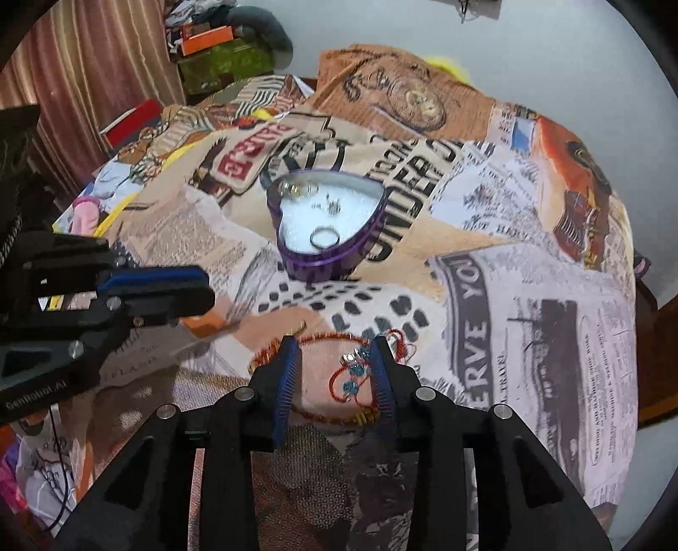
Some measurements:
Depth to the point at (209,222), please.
9.0 inches
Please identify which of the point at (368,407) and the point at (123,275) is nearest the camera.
The point at (123,275)
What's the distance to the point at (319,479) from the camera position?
3.5 inches
